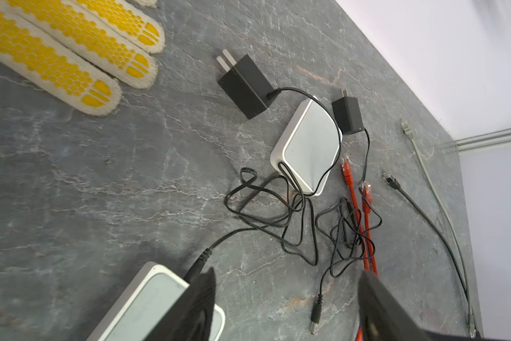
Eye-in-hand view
jaws left of the yellow dotted glove at (x=45, y=20)? Yes or no? no
depth check: moving the yellow dotted glove at (x=45, y=20) to the small round black plug at (x=316, y=317), does it go closer to the camera or farther from it? farther
Tell me: which way should the gripper move sideways to avoid the small round black plug at (x=316, y=317), left or right? left
Which vertical direction in the frame gets the small round black plug at (x=316, y=317) over to the yellow dotted glove at (x=45, y=20)? up
